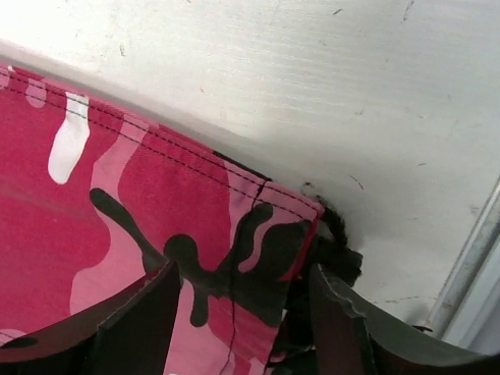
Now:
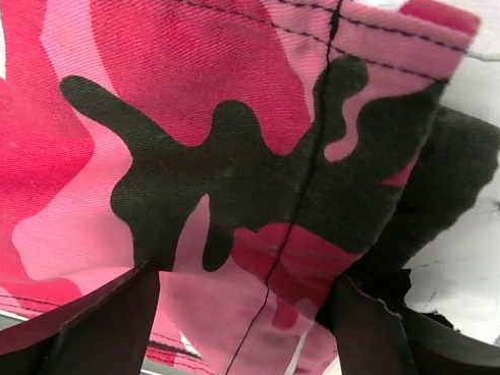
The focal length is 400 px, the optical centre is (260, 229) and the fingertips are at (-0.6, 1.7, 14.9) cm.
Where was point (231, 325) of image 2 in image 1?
out of view
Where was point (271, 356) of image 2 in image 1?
out of view
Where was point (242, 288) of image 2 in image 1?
[214, 348]
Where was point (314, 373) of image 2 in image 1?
out of view
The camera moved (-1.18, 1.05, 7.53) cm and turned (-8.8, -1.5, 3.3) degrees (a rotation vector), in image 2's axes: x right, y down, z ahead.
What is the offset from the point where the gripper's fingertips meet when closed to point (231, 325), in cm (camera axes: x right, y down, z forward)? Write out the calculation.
Same point in image 1: out of view, so can't triangulate
Depth ≈ 15.5 cm
Right of the camera = (x − centre x) × depth ÷ focal length = (231 − 260) × 15.5 ÷ 400 = -1.1 cm
Down from the camera = (y − centre y) × depth ÷ focal length = (325 − 229) × 15.5 ÷ 400 = 3.7 cm
From the fingertips = (right, down, depth) − fingertips = (-1.1, 3.7, 15.5) − (-0.6, 1.7, 14.9) = (-0.5, 2.0, 0.6) cm
Between the fingers? maybe
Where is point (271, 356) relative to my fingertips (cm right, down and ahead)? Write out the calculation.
Same point in image 1: out of view, so can't triangulate
Depth ≈ 16.0 cm
Right of the camera = (x − centre x) × depth ÷ focal length = (271 − 260) × 16.0 ÷ 400 = 0.4 cm
Down from the camera = (y − centre y) × depth ÷ focal length = (356 − 229) × 16.0 ÷ 400 = 5.1 cm
From the fingertips = (right, down, depth) − fingertips = (0.4, 5.1, 16.0) − (-0.6, 1.7, 14.9) = (1.0, 3.4, 1.1) cm
Between the fingers? no
